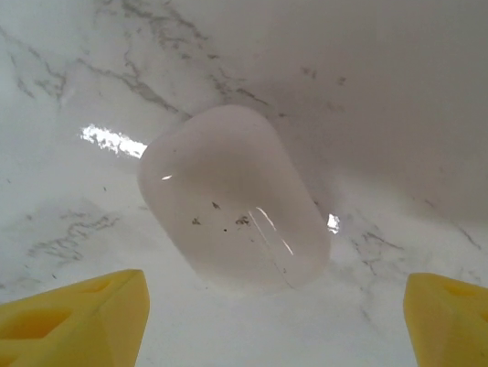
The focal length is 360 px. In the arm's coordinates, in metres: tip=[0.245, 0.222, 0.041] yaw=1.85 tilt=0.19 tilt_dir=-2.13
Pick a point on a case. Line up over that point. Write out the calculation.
Case: at (233, 199)
Going straight down, the gripper lands at: (289, 228)
Error right in the picture ≈ -0.013 m
Error up in the picture ≈ 0.019 m
Picture right, in the arm's axes = (cos(yaw), sin(yaw)) = (cos(1.85), sin(1.85)) = (-0.276, 0.961)
Picture up, in the arm's axes = (-sin(yaw), cos(yaw)) = (-0.961, -0.276)
Move = error right × picture right + error up × picture up = -0.013 × (-0.276, 0.961) + 0.019 × (-0.961, -0.276) = (-0.015, -0.018) m
New position = tip + move = (0.245, 0.222) + (-0.015, -0.018) = (0.230, 0.204) m
Length of the move = √((-0.015)² + (-0.018)²) = 0.023 m
Lined up already (within 0.02 m)? 0.023 ≥ 0.02, so no
